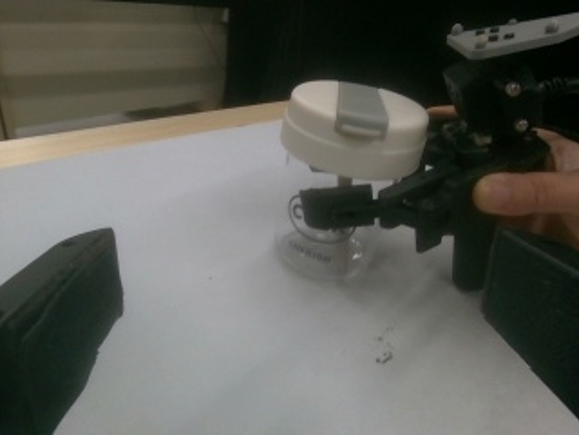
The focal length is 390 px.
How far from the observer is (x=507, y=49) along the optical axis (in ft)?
0.618

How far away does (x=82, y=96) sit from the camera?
1394 mm

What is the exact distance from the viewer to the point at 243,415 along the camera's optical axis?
18.1 centimetres

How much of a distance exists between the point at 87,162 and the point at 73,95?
4.096 feet

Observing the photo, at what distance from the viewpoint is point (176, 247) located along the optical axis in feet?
0.887

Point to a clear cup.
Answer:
(322, 247)

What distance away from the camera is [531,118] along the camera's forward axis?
7.95 inches

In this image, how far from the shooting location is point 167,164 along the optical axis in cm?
36.7

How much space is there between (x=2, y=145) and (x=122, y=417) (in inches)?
13.43

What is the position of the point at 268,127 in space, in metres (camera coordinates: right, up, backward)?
(-0.027, 0.111, -0.488)

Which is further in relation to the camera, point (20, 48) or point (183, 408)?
point (20, 48)

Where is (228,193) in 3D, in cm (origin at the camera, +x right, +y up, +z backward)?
(-5.4, 2.1, -34.1)

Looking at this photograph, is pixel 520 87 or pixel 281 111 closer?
pixel 520 87

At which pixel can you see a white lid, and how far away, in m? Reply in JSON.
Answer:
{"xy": [353, 127], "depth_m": 0.198}

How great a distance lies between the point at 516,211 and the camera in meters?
0.196

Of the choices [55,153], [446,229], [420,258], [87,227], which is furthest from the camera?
[55,153]

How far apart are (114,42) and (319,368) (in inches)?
59.73

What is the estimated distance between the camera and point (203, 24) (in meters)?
1.590

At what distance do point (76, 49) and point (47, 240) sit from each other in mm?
1327
